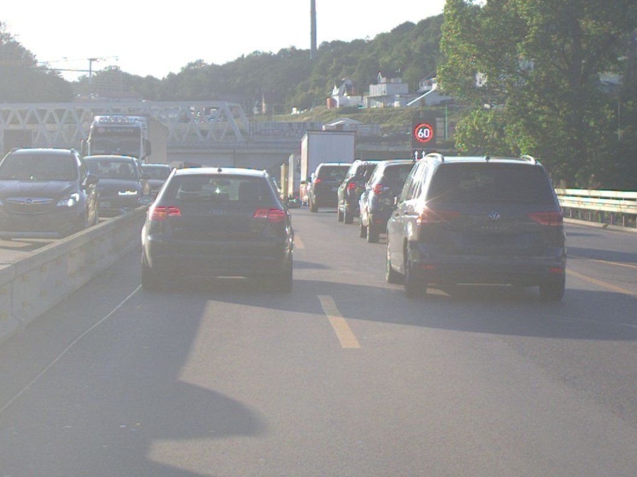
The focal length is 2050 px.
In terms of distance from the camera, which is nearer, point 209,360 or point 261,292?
point 209,360

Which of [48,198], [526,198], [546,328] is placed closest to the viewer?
[546,328]

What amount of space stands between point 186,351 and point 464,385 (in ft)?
9.87

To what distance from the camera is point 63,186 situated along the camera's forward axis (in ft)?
112

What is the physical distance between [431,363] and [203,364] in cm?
171

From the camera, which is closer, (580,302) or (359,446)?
(359,446)

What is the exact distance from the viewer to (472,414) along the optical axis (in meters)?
12.4

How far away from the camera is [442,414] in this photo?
12.4m

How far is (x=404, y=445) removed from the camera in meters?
11.0

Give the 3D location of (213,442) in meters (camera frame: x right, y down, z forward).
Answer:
(-0.57, 1.09, 11.07)

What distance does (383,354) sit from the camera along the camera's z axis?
16.0 m

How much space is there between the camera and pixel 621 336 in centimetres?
1800

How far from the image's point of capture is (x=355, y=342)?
16995mm

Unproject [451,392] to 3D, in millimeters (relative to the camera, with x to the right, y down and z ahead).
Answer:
(874, 1008, 13515)

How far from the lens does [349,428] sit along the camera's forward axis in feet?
38.5

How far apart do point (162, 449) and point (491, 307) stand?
10972 millimetres

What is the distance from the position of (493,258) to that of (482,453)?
1132 centimetres

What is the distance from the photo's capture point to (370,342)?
17.0 m

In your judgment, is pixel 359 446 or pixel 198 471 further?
pixel 359 446

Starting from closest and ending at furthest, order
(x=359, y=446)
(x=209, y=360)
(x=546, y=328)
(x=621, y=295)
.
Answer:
(x=359, y=446) → (x=209, y=360) → (x=546, y=328) → (x=621, y=295)

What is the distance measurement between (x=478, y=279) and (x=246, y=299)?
98.3 inches

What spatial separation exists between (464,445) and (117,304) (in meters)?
10.3

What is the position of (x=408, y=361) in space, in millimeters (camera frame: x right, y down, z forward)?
(687, 932, 15630)
